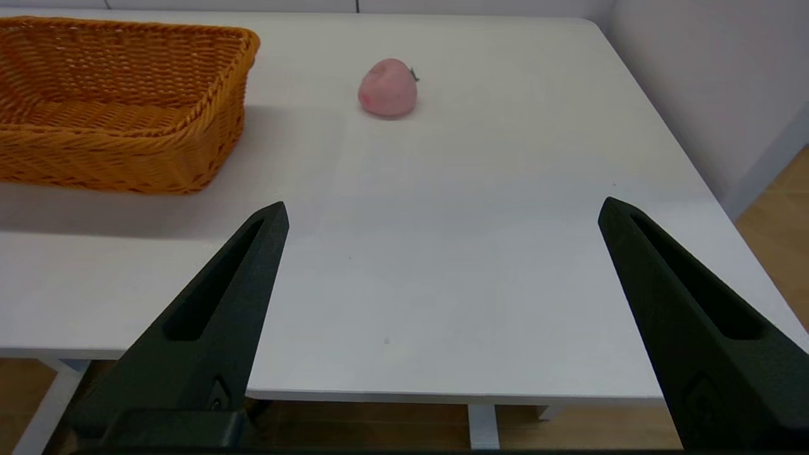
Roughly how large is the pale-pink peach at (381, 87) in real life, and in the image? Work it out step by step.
True size ≈ 5.6 cm
Edges: (359, 87), (416, 87)
Apparent size = 416 - 359 = 57 px
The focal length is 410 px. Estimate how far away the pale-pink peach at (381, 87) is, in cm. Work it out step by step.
Depth = focal length · true size / apparent size = 410 · 5.6 / 57 = 40.3 cm
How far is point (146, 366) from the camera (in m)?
0.071
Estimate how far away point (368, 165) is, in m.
0.361
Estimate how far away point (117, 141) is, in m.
0.281
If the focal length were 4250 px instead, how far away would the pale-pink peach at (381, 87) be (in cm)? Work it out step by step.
Depth = focal length · true size / apparent size = 4250 · 5.6 / 57 = 417.5 cm
